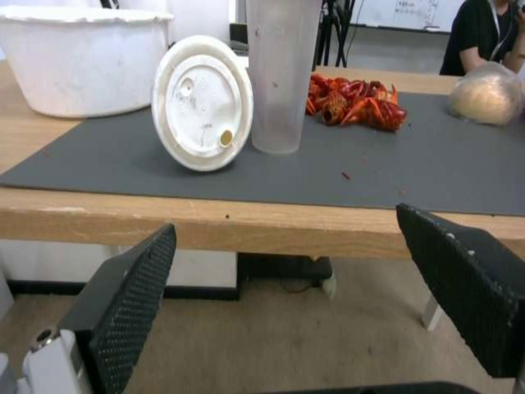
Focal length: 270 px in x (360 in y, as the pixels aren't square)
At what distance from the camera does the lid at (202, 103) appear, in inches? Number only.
9
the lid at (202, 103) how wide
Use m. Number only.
0.09
